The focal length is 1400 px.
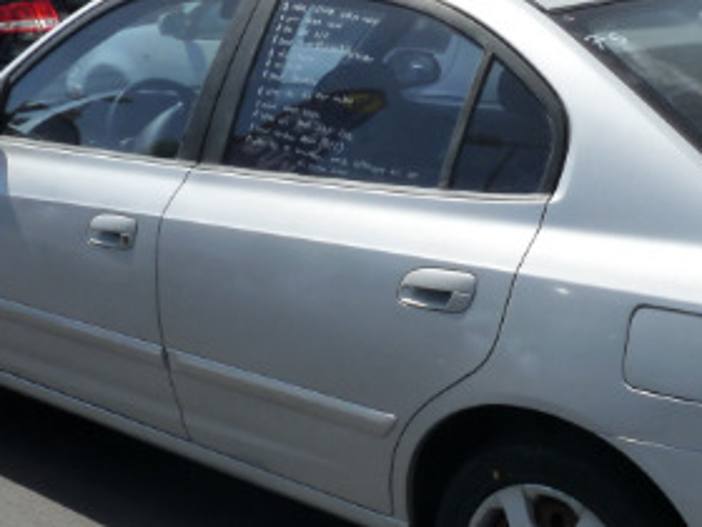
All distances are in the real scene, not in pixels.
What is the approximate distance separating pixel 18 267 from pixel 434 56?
146 cm

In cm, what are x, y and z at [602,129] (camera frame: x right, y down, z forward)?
(51, -27, 278)

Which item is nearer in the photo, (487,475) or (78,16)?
(487,475)

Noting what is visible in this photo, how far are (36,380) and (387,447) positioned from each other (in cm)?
140

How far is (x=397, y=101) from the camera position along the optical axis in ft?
10.6

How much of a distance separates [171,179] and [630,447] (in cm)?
152

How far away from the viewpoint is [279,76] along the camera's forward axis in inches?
136

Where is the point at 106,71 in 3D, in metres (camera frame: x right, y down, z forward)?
(-0.68, -0.54, 4.05)

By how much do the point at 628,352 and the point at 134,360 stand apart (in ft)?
5.04

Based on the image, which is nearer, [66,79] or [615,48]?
[615,48]

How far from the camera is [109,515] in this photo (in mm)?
4119

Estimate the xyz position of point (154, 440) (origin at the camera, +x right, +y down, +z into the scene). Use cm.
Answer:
(-52, 47, 377)

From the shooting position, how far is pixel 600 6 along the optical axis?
3157mm

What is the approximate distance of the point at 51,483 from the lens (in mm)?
4353

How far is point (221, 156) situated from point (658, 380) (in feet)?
4.62

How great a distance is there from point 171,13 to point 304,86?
0.63 meters

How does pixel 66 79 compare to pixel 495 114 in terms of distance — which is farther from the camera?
pixel 66 79

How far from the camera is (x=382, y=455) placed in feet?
10.1

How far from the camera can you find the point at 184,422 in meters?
3.62

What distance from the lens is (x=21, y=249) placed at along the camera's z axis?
156 inches

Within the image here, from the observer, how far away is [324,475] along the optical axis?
10.7 feet
